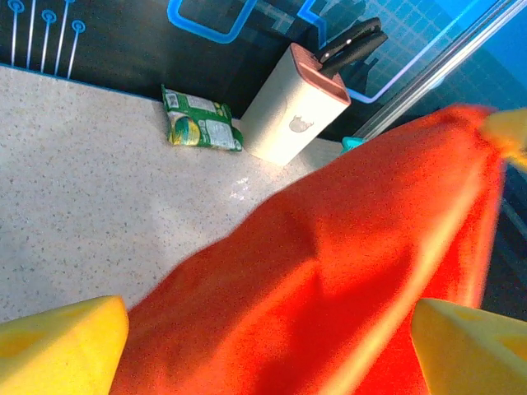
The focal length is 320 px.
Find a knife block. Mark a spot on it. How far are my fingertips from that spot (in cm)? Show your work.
Where the fingertips would meet: pixel (267, 314), depth ≈ 9.3 cm
Knife block: pixel (299, 100), depth ≈ 57.9 cm
Ahead = object depth − fingertip depth = 57.9 − 9.3 = 48.6 cm
Right of the fingertips ≈ 6.4 cm
Down from the fingertips ≈ -20.8 cm
Total distance = √(ahead² + right² + down²) = √(48.6² + 6.4² + (-20.8)²) = 53.2 cm
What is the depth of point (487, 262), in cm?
74.4
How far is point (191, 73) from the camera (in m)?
0.61
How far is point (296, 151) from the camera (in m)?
0.69
